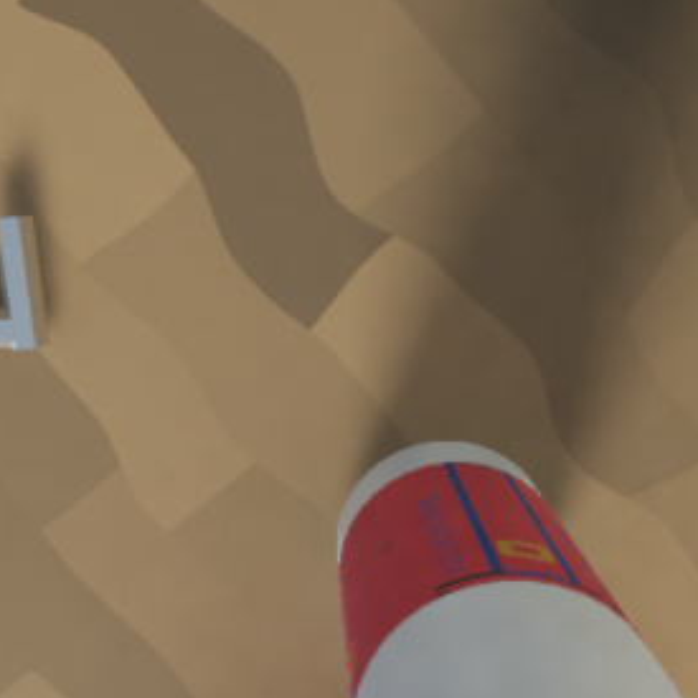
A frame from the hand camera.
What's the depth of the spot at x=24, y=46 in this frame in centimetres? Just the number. 19.5
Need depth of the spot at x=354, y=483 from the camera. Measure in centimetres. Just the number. 21.2
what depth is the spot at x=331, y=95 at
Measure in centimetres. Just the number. 19.9
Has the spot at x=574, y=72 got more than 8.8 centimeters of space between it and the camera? Yes
